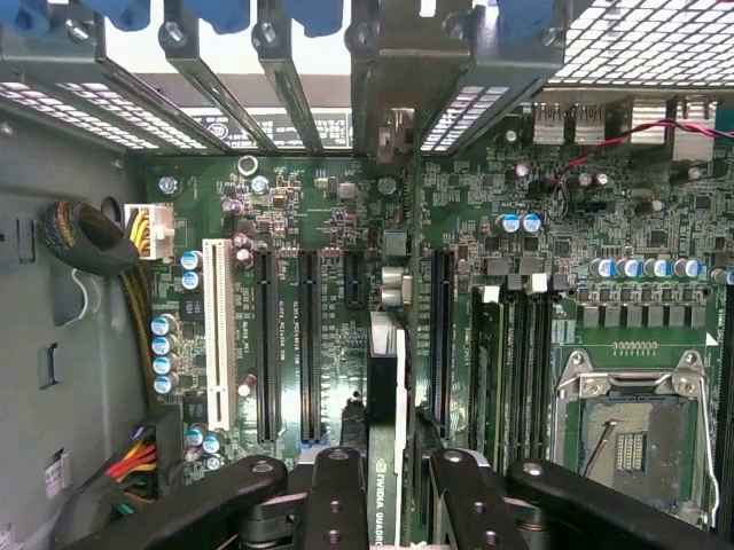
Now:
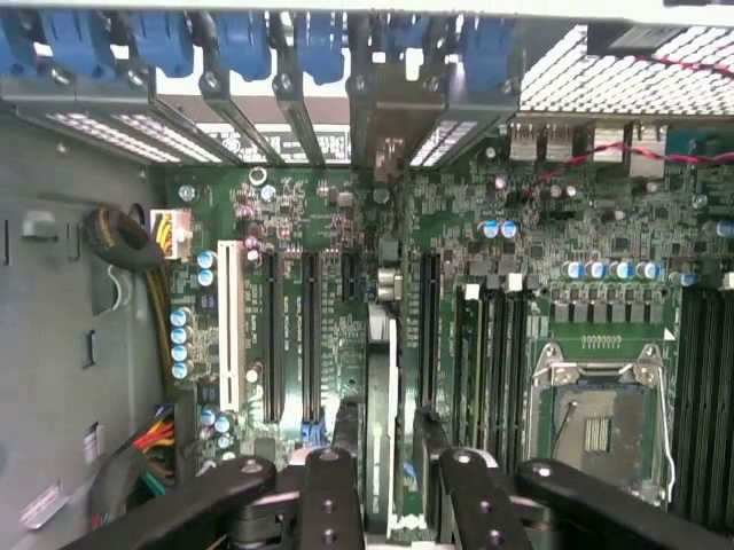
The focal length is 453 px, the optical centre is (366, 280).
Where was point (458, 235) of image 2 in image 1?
[473, 230]
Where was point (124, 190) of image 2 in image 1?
[94, 182]
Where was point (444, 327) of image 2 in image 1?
[459, 333]
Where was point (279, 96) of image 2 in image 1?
[261, 54]
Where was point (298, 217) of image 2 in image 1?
[294, 211]
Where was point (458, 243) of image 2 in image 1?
[473, 239]
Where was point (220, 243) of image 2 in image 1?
[205, 241]
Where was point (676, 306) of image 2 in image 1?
[719, 307]
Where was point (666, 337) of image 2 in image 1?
[708, 342]
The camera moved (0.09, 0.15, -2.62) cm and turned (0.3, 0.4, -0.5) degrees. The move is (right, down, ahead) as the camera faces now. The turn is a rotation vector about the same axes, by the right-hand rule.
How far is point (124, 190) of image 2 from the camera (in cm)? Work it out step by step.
Same point in image 1: (94, 182)
Lens distortion: small
Corrected for the turn = (94, 182) rotated by (-0.3, -0.4, 0.5) degrees = (91, 182)
Parallax in x = 91 - 124 = -33 px
Pixels from centre = 91 - 366 = -275 px
Depth = (focal length · move right - pixels from centre · move ahead) / parallax = (453 · 0.09 - (-275) · (-2.62)) / (-33) = (40.77 - 720.5) / (-33) = -679.73 / (-33) = 20.6 cm
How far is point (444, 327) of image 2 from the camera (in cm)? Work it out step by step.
Same point in image 1: (459, 333)
Lens distortion: small
Corrected for the turn = (459, 333) rotated by (-0.3, -0.4, 0.5) degrees = (455, 336)
Parallax in x = 455 - 444 = 11 px
Pixels from centre = 455 - 366 = 89 px
Depth = (focal length · move right - pixels from centre · move ahead) / parallax = (453 · 0.09 - 89 · (-2.62)) / 11 = (40.77 - (-233.18)) / 11 = 273.95 / 11 = 24.9 cm
